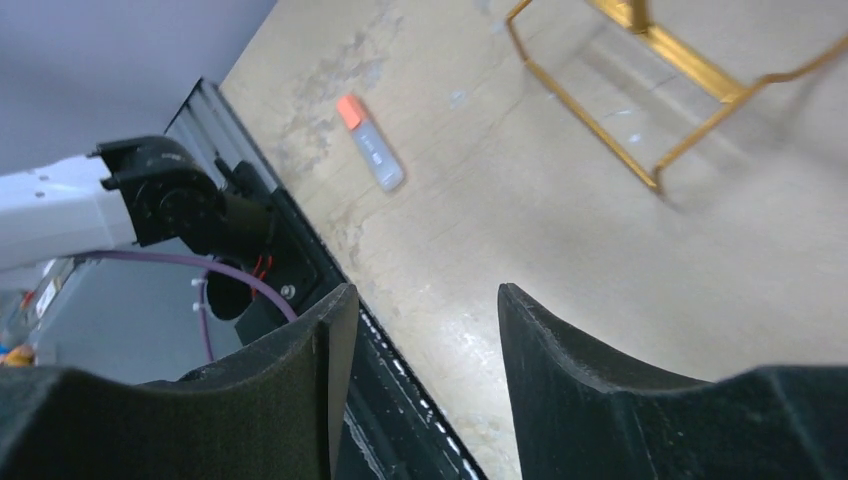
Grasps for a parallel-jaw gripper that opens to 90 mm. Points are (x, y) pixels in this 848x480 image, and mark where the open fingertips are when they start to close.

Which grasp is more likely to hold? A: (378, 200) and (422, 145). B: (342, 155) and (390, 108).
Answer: B

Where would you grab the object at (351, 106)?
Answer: [[355, 157], [388, 125]]

